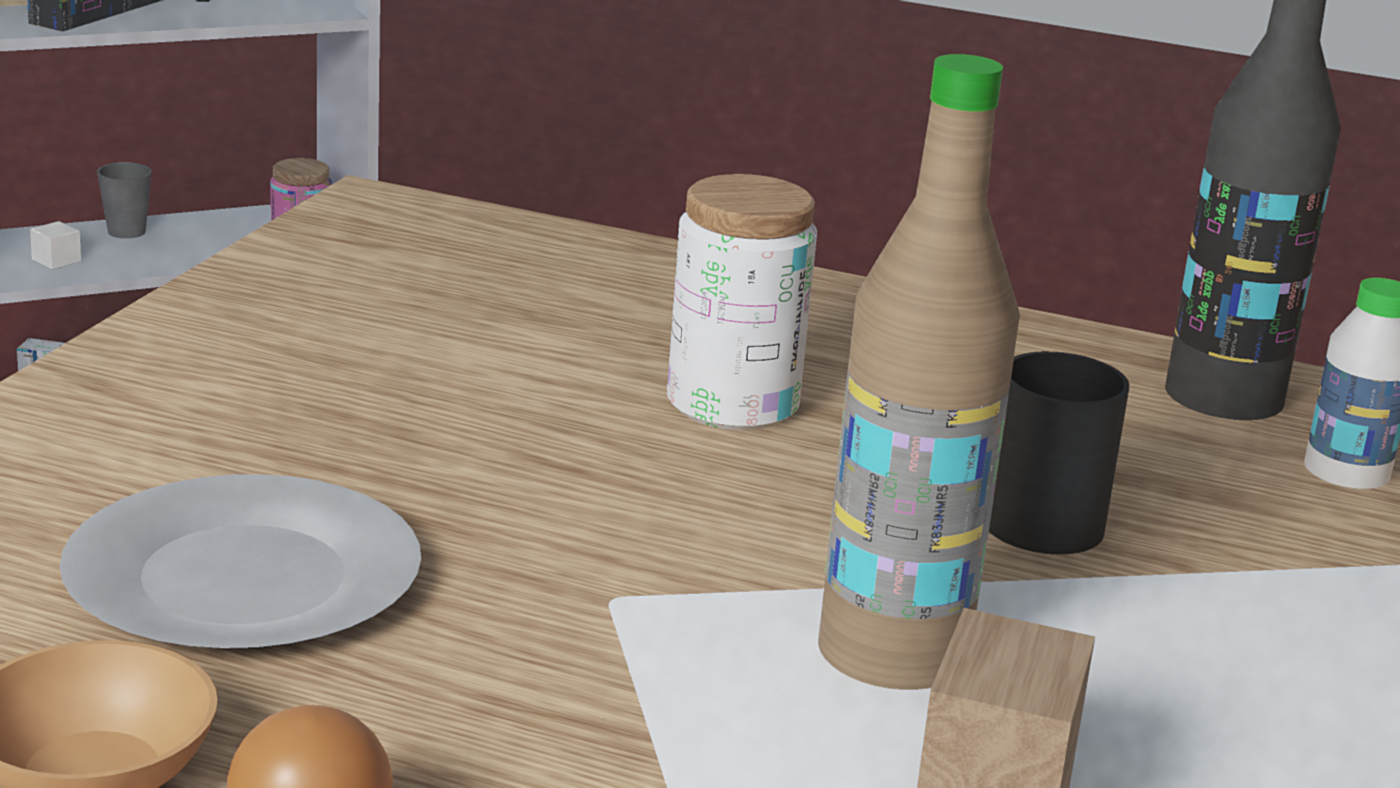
Q: How much is the distance from the plate at 240,561 to the jar at 741,301?
A: about 33.0 centimetres
Q: How far would I have to move to get from the mug at 1058,452 to the bottle at 1360,393 in a straight line?
A: about 22.3 centimetres
Q: Estimate the distance from the camera to the bottle at 1360,393.
A: about 126.5 centimetres
